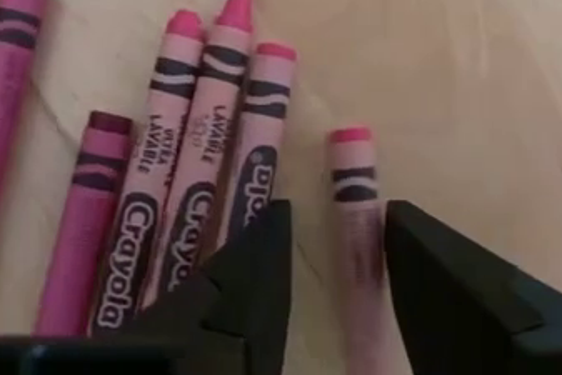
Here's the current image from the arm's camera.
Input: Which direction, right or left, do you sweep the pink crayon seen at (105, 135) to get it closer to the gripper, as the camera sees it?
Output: Right
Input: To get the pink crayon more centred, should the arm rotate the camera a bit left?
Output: Yes
